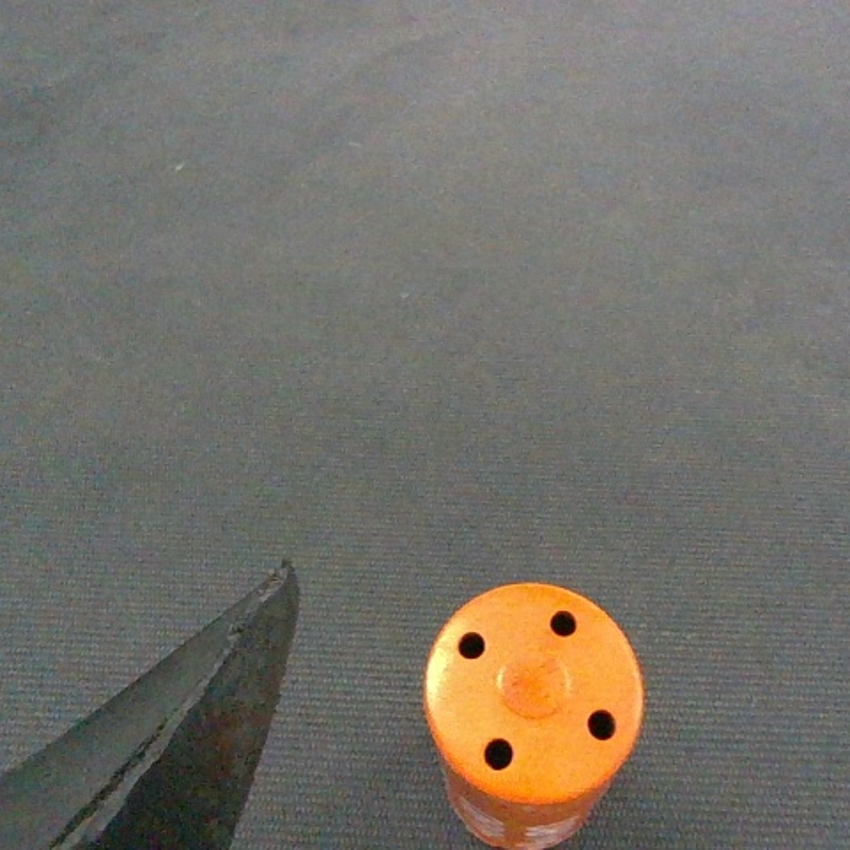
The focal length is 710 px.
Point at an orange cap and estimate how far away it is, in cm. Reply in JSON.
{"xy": [533, 680], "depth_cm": 14.9}
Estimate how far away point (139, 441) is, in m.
0.292
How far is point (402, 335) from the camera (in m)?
0.337
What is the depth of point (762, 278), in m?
0.374
